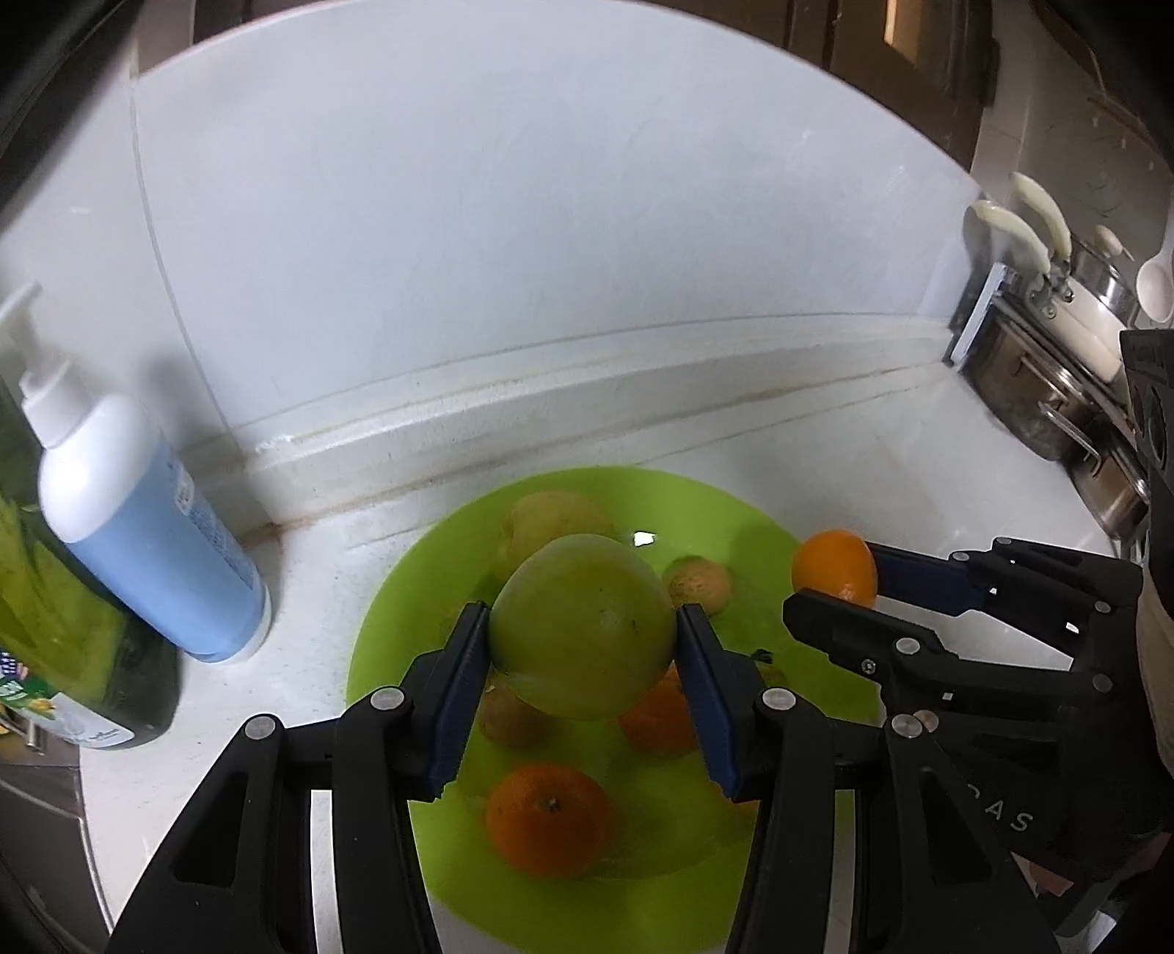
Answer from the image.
In the photo, compared with the green plate seen at (646, 879), is the large green fruit seen at (585, 624) down or up?
up
Robot gripper fingers open to 70 millimetres: is the large green fruit seen at (585, 624) too wide to fit between them? Reply YES or NO.
NO
